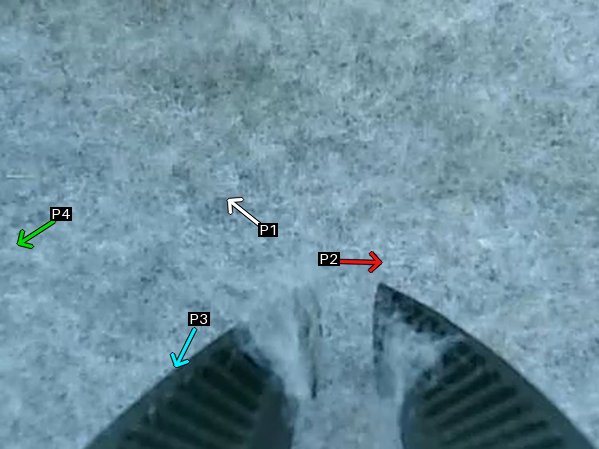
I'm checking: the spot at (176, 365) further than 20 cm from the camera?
no
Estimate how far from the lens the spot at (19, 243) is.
14 cm
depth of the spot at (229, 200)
14 cm
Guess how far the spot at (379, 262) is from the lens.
13 cm
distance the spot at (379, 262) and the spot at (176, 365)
4 cm
